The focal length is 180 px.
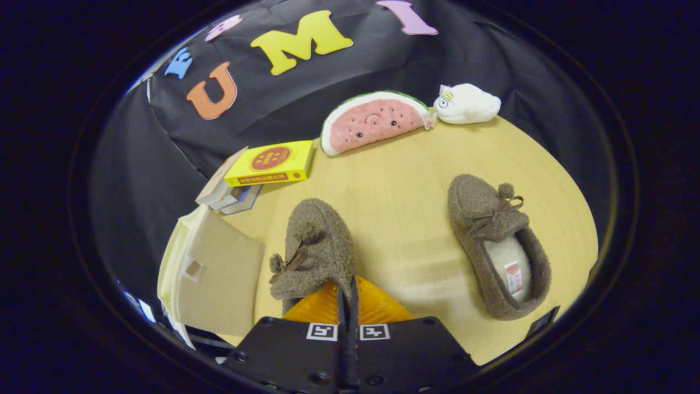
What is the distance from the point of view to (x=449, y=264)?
7.22 inches

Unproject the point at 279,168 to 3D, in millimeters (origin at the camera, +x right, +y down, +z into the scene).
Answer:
(-203, -94, 434)

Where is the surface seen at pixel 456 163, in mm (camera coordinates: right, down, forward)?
(209, -86, 314)

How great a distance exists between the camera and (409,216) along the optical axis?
0.859 ft

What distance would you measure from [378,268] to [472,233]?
129 mm

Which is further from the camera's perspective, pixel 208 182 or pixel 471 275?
pixel 208 182

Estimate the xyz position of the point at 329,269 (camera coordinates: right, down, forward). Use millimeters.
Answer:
(-20, 61, 124)

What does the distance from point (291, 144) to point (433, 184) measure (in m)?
0.456

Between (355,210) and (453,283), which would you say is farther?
(355,210)

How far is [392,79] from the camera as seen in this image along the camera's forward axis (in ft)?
1.723

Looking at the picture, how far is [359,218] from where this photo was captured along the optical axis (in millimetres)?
294

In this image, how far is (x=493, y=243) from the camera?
14.4cm

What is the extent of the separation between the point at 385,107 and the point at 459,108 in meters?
0.196

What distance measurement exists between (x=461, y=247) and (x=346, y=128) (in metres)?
0.383

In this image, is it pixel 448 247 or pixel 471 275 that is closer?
pixel 471 275

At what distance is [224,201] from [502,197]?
679 millimetres

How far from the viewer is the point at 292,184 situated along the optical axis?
1.535ft

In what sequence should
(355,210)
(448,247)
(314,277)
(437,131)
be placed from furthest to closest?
(437,131), (355,210), (448,247), (314,277)

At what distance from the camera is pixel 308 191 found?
0.410m

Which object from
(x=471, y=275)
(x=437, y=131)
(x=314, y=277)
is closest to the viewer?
(x=314, y=277)

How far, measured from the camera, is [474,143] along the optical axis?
338mm

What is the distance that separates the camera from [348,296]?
0.104 metres

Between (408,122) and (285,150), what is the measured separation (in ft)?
1.225
